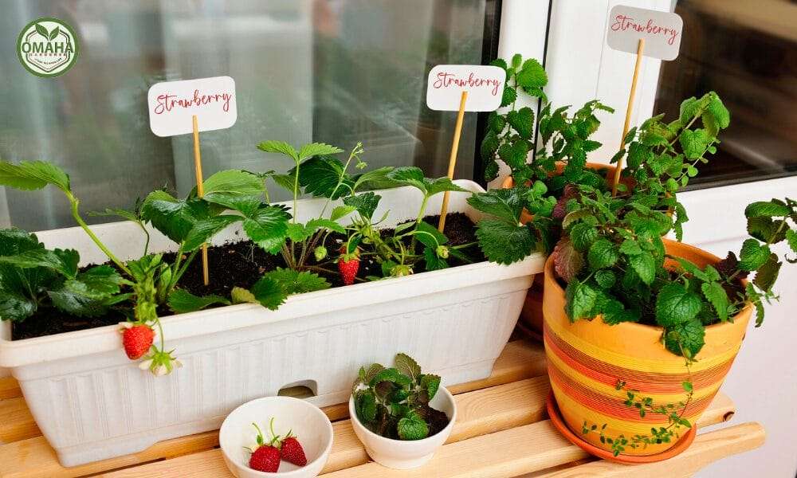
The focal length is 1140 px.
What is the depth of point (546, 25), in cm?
135.8
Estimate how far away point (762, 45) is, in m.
1.504
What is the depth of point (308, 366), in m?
1.128
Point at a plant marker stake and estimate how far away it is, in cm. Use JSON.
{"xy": [201, 193], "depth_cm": 110.2}
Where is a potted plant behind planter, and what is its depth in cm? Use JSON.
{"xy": [545, 154], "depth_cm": 132.6}
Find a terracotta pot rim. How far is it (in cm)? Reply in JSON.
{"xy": [647, 327], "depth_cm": 106.2}
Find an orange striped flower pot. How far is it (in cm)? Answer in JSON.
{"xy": [632, 365], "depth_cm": 108.0}
